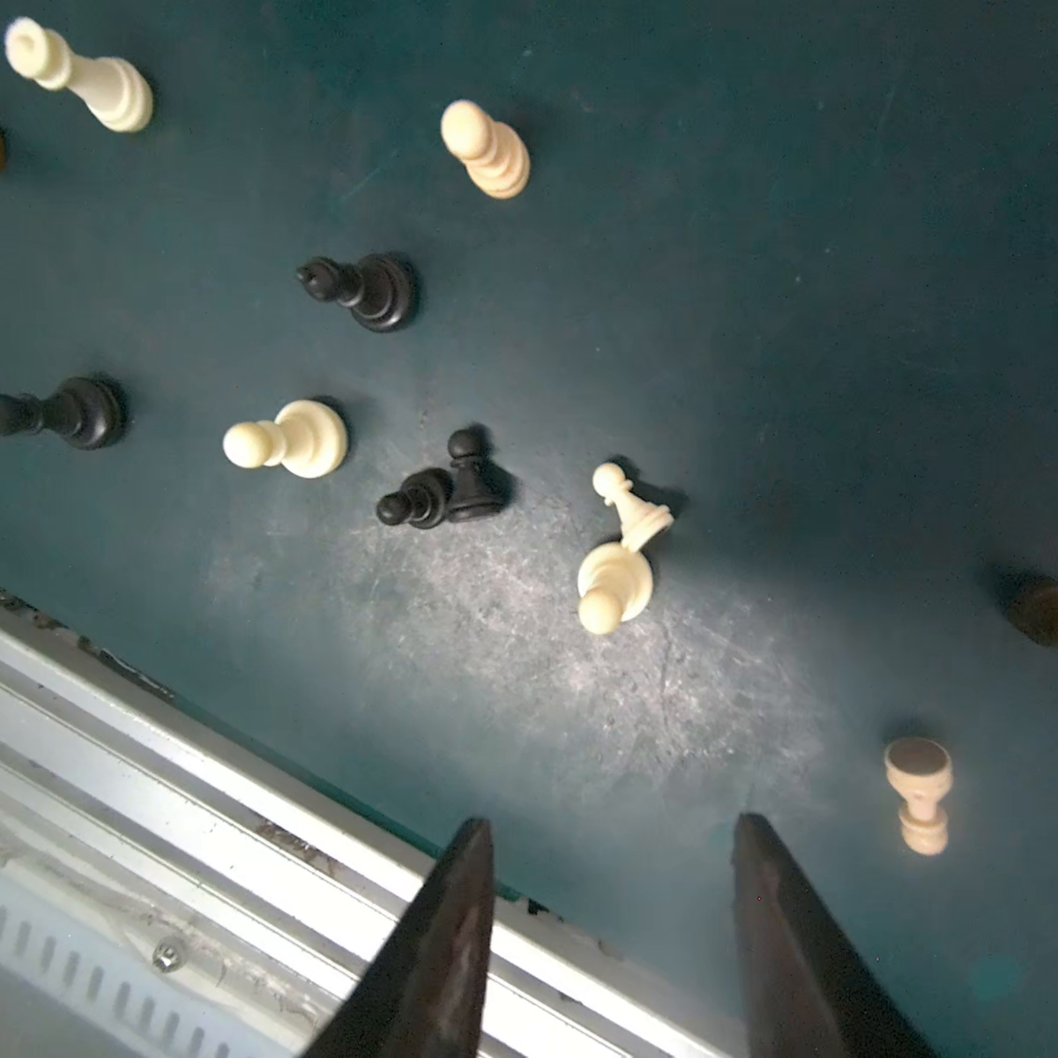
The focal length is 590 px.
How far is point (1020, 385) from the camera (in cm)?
15.2
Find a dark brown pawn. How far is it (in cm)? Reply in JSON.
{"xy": [1052, 611], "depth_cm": 14.8}
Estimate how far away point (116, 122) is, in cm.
16.9
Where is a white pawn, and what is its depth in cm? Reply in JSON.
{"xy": [299, 443], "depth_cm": 16.9}
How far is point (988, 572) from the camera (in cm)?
16.0
